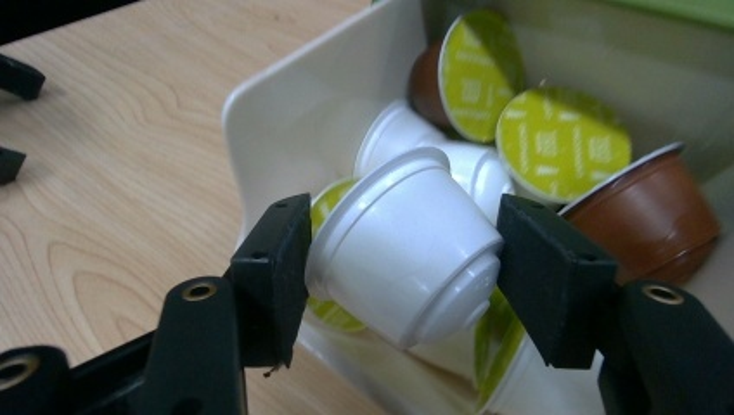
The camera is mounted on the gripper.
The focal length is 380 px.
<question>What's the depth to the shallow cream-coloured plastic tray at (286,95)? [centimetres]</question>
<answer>Approximately 11.8 centimetres.</answer>
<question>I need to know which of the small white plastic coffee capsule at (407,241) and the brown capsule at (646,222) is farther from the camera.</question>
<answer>The brown capsule.</answer>
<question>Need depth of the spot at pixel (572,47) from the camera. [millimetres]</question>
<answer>Approximately 154 millimetres.</answer>
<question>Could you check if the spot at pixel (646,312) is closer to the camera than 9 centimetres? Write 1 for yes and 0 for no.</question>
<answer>1</answer>
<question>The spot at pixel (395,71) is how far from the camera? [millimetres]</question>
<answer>Approximately 161 millimetres.</answer>
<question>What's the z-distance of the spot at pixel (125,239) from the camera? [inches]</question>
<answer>Approximately 8.0 inches.</answer>
